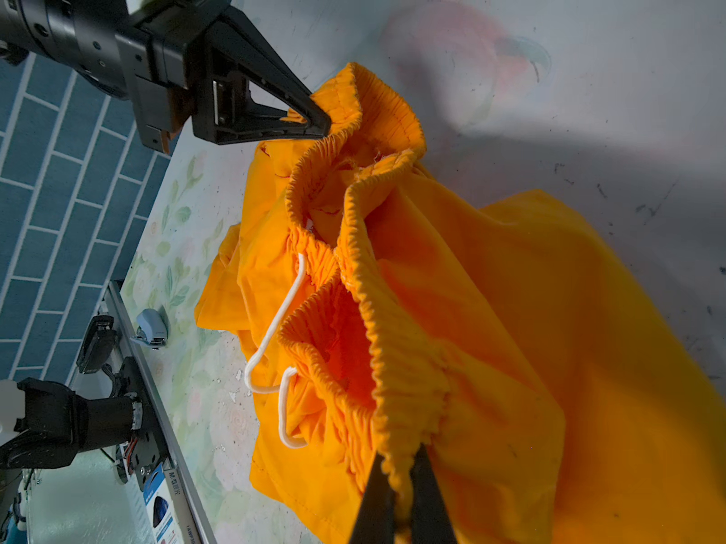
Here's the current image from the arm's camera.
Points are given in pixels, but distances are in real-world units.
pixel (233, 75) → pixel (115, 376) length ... 21 in.
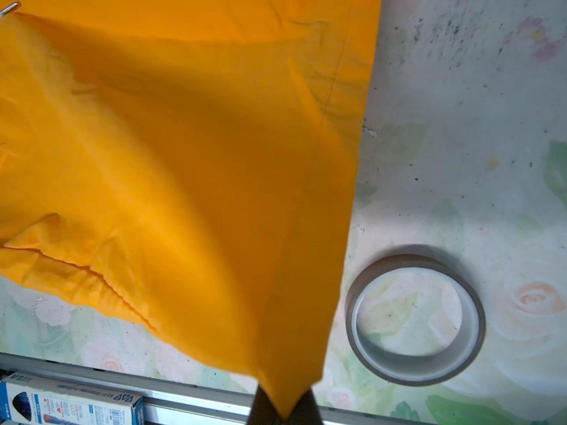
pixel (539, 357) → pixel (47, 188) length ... 17 in.
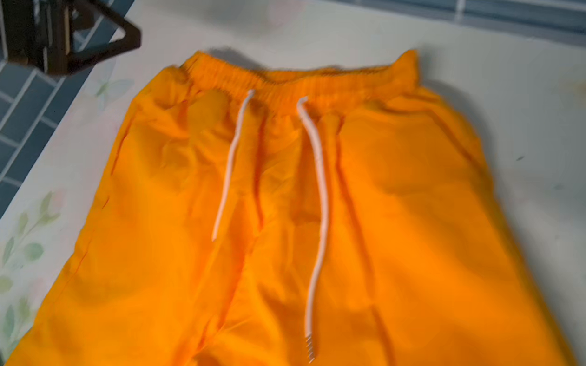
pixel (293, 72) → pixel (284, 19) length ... 4 in.
